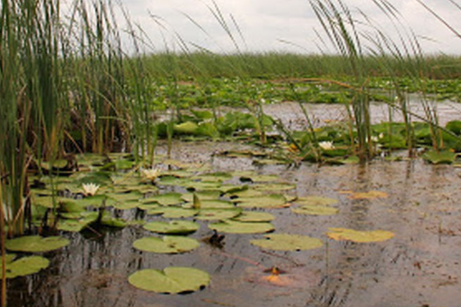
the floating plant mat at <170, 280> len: 0.23 metres
